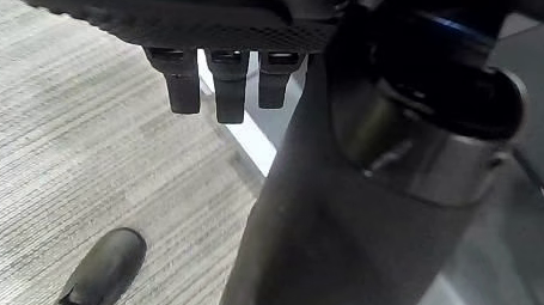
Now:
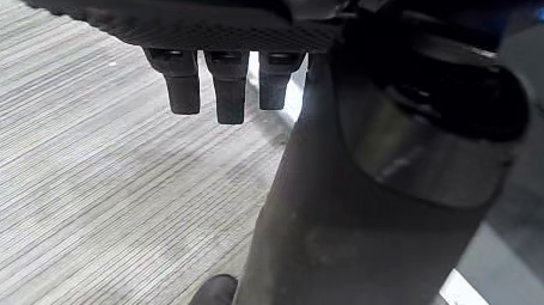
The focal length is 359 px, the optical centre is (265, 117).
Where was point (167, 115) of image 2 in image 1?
[78, 60]
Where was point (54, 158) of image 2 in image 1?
out of view
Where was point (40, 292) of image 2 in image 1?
out of view
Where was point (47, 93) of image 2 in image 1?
out of view
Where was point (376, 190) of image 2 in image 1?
on the gripper
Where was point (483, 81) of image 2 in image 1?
on the gripper
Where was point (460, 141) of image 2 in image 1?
on the gripper
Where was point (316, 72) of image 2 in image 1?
on the gripper
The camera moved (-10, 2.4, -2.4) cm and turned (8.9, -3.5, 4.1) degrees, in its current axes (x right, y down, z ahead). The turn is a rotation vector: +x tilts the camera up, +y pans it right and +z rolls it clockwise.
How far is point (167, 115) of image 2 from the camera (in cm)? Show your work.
Match in image 1: (78, 60)
Lens distortion: small
Without the rotation = (78, 60) rotated by (-8.9, 3.5, -4.1) degrees = (105, 129)
Parallax in x = 105 - 167 = -62 px
Pixels from centre = 105 - 265 = -160 px
Depth = (focal length × move right - pixels from centre × move ahead) / parallax = (359 × (-10) - (-160) × (-2.4)) / (-62) = (-3590 - 384) / (-62) = -3974 / (-62) = 64.1 cm
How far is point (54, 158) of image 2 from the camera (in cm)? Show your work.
Match in image 1: out of view, so can't triangulate
Depth by eye ≈ 58.7 cm
